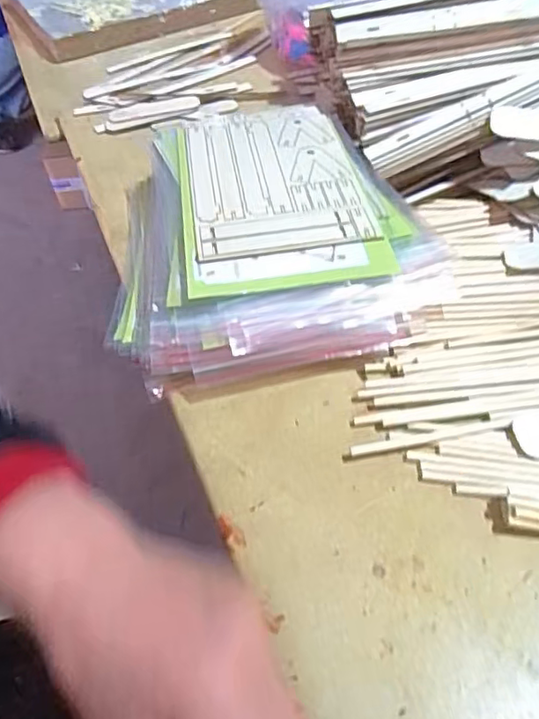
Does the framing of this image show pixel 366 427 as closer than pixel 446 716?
No

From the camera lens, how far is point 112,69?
2.397 feet

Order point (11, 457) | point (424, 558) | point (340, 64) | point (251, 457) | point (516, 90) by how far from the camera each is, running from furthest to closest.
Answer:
point (340, 64), point (516, 90), point (251, 457), point (424, 558), point (11, 457)

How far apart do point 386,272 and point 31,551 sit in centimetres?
25.2

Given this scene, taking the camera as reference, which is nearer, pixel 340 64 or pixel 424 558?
pixel 424 558

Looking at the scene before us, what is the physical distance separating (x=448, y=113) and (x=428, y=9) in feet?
0.412

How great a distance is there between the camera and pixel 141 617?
0.247m

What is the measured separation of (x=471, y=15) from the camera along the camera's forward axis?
1.574 feet

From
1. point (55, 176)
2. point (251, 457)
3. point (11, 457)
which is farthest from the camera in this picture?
point (55, 176)

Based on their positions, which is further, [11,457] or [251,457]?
[251,457]

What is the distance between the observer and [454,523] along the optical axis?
0.342 metres

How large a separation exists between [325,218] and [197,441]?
6.93 inches

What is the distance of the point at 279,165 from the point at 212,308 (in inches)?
5.91

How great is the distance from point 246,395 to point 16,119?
181.4 cm

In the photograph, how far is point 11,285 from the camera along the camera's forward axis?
1.536 m

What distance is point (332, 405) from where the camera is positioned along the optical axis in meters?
0.392

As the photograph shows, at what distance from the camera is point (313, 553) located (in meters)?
0.335

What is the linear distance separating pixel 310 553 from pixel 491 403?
0.480 ft

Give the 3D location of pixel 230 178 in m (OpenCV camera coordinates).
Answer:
(-0.031, -0.146, 0.430)

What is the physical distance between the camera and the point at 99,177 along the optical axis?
559 millimetres

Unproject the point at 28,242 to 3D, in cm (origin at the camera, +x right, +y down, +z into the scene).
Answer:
(-68.1, -34.7, 158.4)

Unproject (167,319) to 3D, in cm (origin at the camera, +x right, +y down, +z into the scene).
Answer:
(-6.7, -3.1, 37.4)

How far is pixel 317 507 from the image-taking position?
35.0 centimetres
